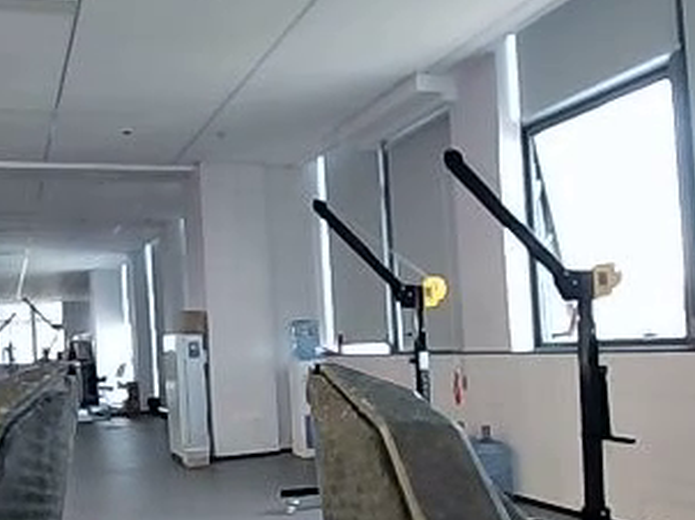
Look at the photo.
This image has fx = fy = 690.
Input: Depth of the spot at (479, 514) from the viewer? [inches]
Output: Around 2.6 inches
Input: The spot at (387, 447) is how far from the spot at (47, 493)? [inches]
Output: Around 1.6 inches
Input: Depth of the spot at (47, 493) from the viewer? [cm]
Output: Around 7.8 centimeters
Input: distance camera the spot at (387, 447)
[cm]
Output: Around 7.3 centimeters
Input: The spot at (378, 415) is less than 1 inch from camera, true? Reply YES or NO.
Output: NO
